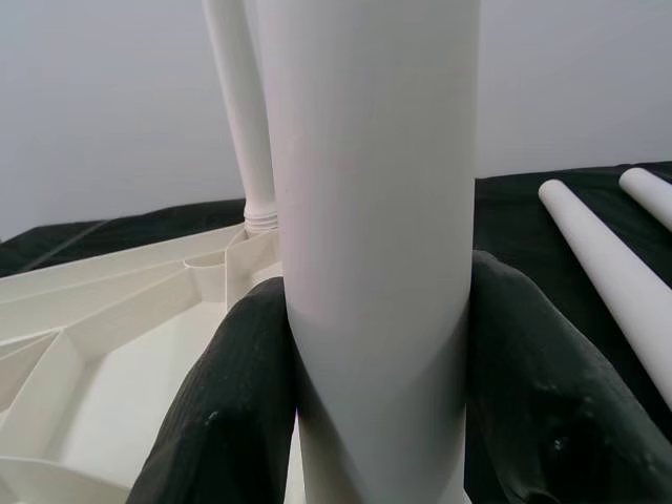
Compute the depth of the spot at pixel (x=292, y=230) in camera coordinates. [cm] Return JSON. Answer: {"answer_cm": 7.1}
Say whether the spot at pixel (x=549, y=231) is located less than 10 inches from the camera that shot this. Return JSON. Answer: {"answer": false}
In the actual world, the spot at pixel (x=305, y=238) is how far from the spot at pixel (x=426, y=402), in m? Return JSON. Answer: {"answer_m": 0.035}
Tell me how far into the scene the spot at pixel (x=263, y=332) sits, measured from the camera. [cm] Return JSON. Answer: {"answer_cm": 6.9}
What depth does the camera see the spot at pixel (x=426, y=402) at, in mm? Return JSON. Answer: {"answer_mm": 72}
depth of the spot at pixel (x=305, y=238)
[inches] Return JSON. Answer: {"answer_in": 2.7}
